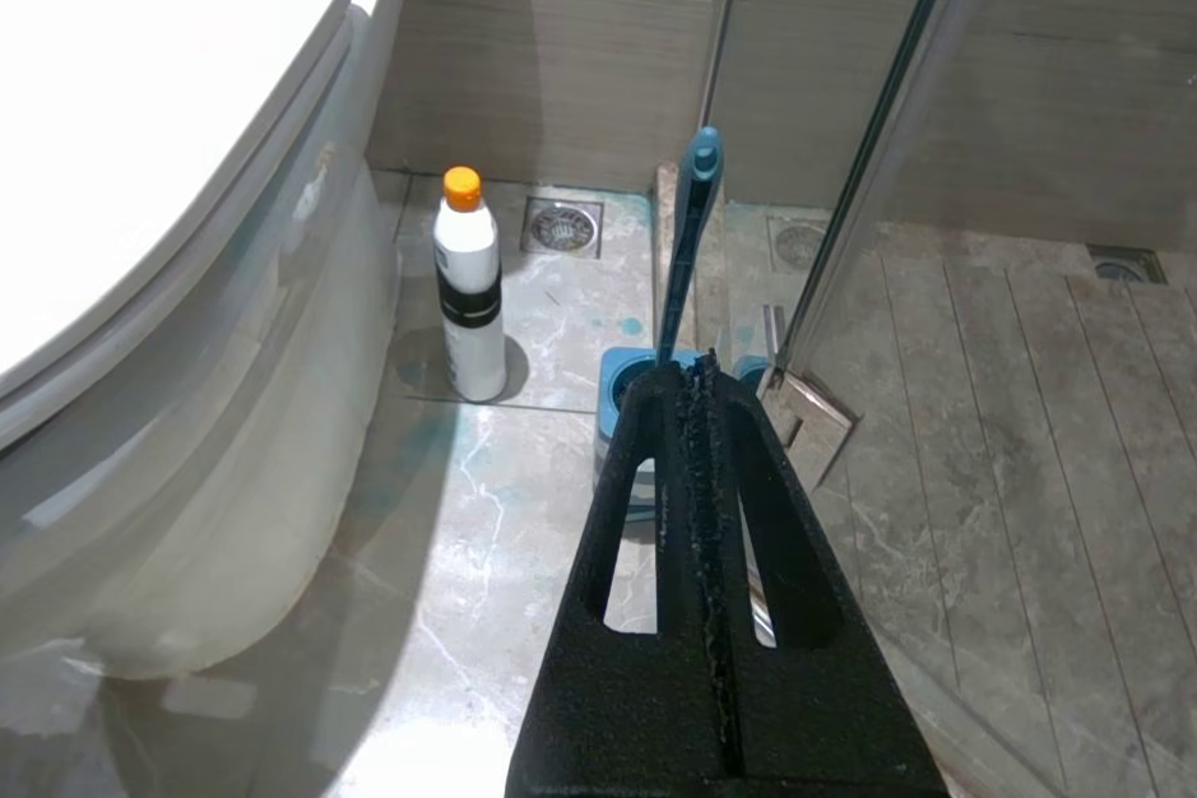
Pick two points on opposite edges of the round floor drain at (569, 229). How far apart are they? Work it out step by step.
True size ≈ 8.5 cm
Edges: (530, 229), (595, 229)
Apparent size = 595 - 530 = 65 px
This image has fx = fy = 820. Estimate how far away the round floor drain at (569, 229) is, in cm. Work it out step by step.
Distance from the camera = focal length * true size / apparent size = 820 * 8.5 / 65 = 107.2 cm
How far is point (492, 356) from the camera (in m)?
0.846
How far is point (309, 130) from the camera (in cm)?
50.8
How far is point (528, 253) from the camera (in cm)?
103.4
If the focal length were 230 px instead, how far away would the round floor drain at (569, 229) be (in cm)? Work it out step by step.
Distance from the camera = focal length * true size / apparent size = 230 * 8.5 / 65 = 30.1 cm
